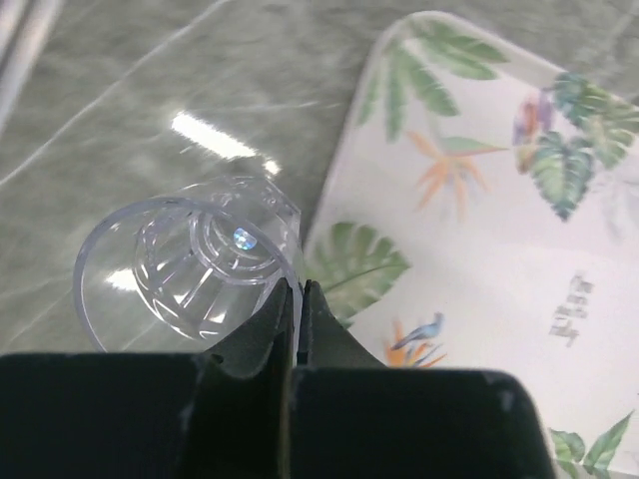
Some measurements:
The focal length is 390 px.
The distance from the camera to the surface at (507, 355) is 13 inches.
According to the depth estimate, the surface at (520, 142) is 11 inches from the camera.
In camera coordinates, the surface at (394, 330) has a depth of 12 inches.
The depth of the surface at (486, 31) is 11 inches.
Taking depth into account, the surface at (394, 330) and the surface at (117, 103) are 10 inches apart.
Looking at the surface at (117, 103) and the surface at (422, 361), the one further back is the surface at (422, 361).
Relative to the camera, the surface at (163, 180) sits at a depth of 10 inches.
